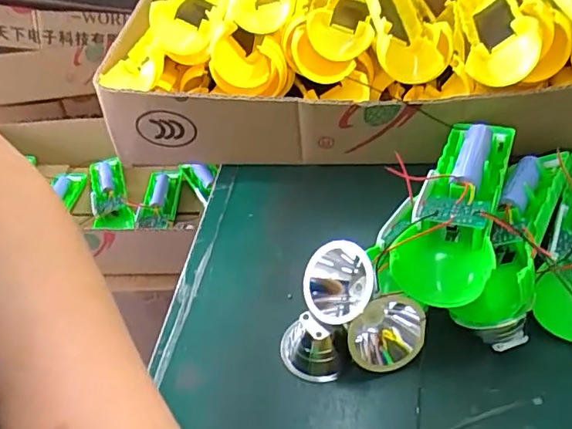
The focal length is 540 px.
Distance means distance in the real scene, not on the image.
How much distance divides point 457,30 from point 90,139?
0.546 meters

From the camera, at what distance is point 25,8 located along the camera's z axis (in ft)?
2.365

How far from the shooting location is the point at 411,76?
0.415 meters

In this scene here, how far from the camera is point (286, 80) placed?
1.478 feet

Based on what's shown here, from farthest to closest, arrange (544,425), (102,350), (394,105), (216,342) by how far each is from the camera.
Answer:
(394,105)
(216,342)
(544,425)
(102,350)

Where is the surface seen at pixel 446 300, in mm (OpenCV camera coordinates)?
(84, 45, 279)

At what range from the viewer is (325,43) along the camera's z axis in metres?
0.433

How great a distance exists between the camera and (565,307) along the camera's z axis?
306 mm

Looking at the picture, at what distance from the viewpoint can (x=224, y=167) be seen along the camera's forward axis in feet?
1.468

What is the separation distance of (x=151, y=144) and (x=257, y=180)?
9.1 centimetres

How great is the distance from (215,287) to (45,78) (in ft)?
1.810

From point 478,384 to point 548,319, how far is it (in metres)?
0.059

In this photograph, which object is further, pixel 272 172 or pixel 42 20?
pixel 42 20

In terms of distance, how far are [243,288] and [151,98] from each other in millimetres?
161

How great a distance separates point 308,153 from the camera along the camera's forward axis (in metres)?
0.431

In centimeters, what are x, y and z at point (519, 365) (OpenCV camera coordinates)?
(12.8, 8.2, 29.2)

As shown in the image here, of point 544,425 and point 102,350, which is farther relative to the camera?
point 544,425

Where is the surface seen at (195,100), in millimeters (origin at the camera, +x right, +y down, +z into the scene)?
(-66, -83, 394)

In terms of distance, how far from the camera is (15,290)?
0.206 meters

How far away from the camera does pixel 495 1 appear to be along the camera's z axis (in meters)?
0.486

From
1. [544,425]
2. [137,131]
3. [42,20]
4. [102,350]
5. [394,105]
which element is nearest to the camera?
[102,350]

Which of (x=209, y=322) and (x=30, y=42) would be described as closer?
(x=209, y=322)

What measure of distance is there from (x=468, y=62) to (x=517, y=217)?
0.449 feet
